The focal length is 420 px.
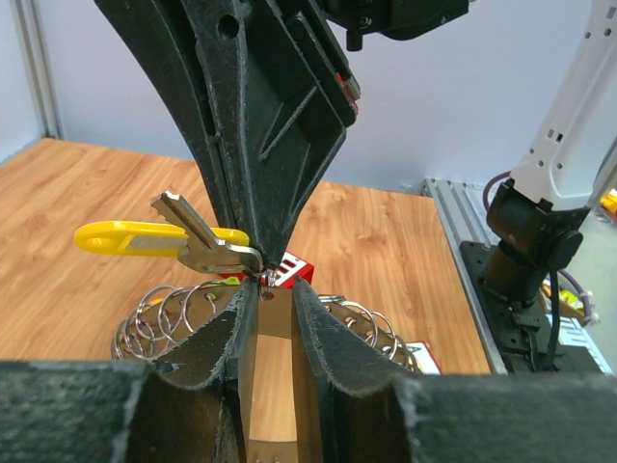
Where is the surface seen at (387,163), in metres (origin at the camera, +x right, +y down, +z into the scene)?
(0.145, -0.127, 0.792)

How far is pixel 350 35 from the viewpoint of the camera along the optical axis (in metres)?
0.251

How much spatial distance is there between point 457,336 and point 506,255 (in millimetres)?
117

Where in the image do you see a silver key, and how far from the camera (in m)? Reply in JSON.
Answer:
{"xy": [201, 242], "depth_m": 0.110}

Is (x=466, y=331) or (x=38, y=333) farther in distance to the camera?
(x=466, y=331)

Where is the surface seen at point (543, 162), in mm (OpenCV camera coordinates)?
(236, -70, 436)

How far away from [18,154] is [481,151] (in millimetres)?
804

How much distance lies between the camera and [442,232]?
649mm

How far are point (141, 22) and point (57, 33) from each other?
704 millimetres

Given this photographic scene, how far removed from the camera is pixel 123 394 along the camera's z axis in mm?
31

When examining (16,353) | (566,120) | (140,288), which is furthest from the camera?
(140,288)

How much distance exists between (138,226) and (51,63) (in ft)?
2.608

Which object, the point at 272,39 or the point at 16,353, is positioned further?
the point at 16,353

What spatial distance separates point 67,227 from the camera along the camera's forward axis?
52.7cm

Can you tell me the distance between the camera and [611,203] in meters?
0.769

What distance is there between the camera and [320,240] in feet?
1.922

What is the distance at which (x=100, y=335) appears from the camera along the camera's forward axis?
398mm

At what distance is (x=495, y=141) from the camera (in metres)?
0.762
